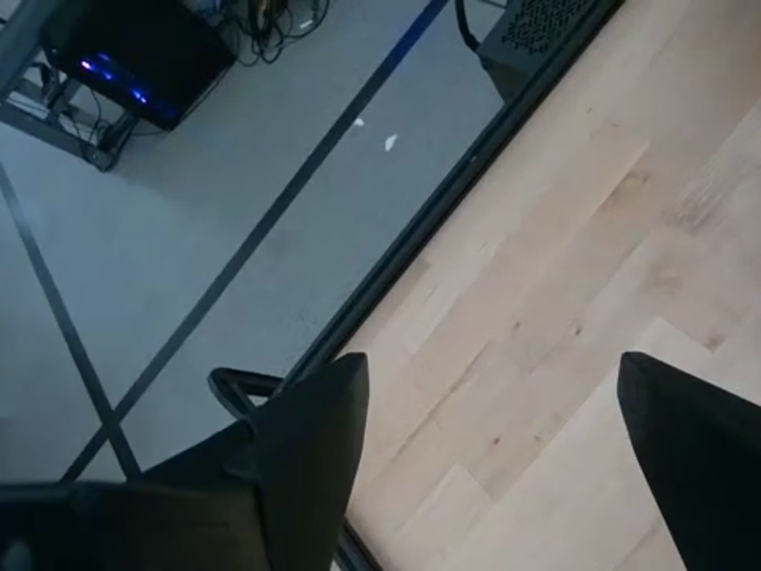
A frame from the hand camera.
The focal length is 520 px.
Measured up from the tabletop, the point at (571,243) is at 0.0 centimeters.
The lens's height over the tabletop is 41.4 centimeters.
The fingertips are 30.9 centimeters off the tabletop.
